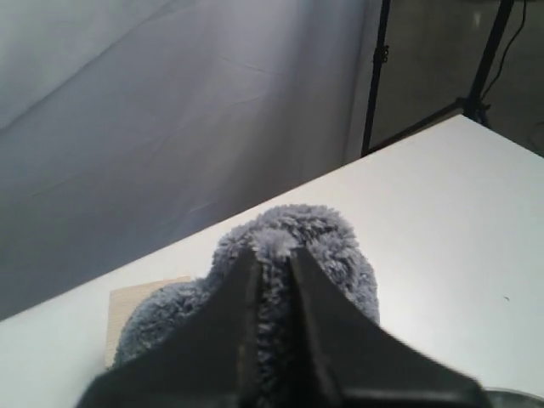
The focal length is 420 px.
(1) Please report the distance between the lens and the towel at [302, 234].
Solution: About 12.1 cm.
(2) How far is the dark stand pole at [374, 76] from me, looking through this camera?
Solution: About 116.9 cm.
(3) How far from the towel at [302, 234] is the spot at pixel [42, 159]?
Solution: About 87.5 cm.
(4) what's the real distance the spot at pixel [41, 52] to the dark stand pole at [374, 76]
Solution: About 81.4 cm.
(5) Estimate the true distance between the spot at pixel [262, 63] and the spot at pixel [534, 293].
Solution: About 74.9 cm.
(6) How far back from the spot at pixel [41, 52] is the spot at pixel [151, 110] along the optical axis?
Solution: About 17.5 cm.
